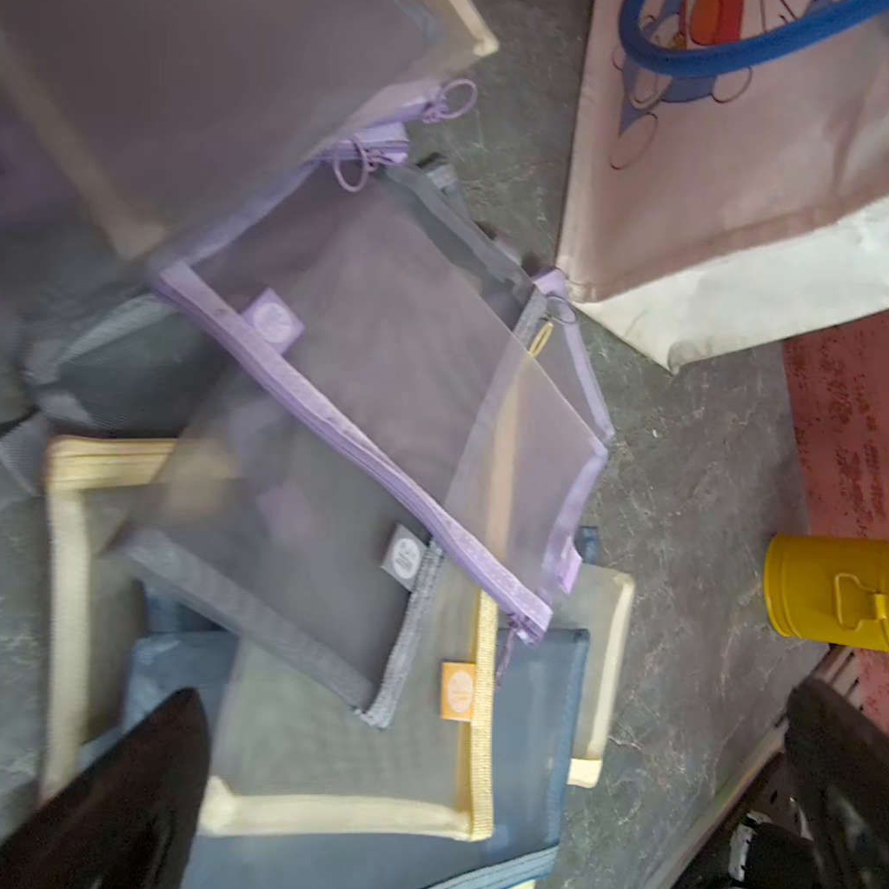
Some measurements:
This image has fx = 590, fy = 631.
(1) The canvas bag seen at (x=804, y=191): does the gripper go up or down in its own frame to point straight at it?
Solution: up
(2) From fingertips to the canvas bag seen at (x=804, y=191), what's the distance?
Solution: about 11.4 inches
